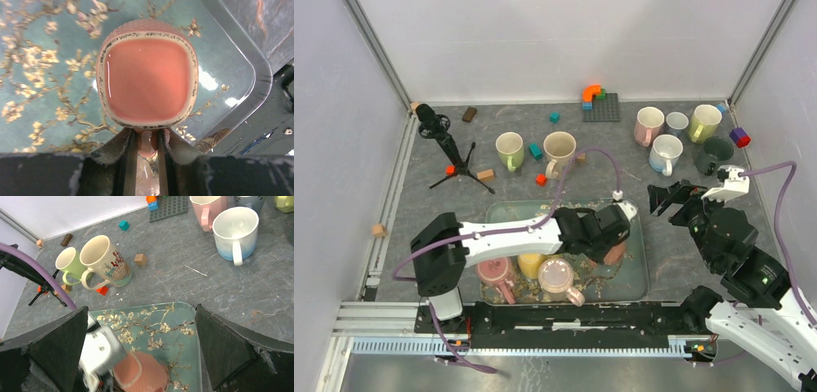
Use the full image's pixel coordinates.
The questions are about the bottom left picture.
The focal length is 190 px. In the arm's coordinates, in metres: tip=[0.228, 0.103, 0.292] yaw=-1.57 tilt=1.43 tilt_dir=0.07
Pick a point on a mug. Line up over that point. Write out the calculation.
Mug: pixel (145, 372)
Going straight down, the gripper lands at: (204, 362)
Error right in the image: about -0.075 m
Error up in the image: about -0.026 m
Image right, in the arm's axes = (cos(yaw), sin(yaw)) = (cos(-1.57), sin(-1.57)) = (0.001, -1.000)
Image up, in the arm's axes = (-sin(yaw), cos(yaw)) = (1.000, 0.001)
Move = error right * image right + error up * image up = -0.075 * (0.001, -1.000) + (-0.026) * (1.000, 0.001) = (-0.026, 0.075) m
New position = tip + move = (0.228, 0.103) + (-0.026, 0.075) = (0.202, 0.178) m
Length of the move = sqrt((-0.026)^2 + 0.075^2) = 0.079 m
Lined up already (within 0.02 m)? 0.079 >= 0.02, so no
